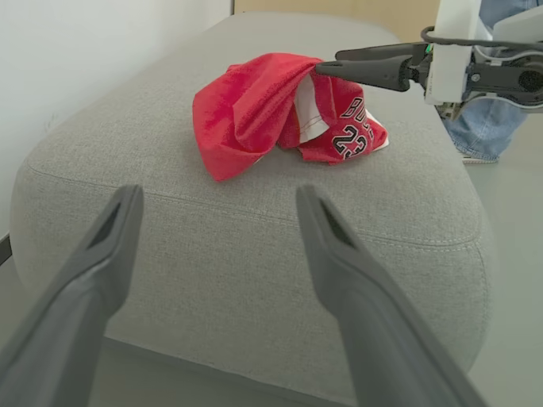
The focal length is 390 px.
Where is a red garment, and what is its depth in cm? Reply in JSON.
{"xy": [271, 103], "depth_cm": 35.5}
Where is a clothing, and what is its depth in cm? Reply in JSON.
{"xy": [483, 129], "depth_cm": 106.1}
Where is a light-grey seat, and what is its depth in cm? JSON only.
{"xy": [221, 309], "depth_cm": 40.9}
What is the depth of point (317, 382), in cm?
42.3
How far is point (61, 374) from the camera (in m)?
0.062
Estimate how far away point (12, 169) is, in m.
0.753
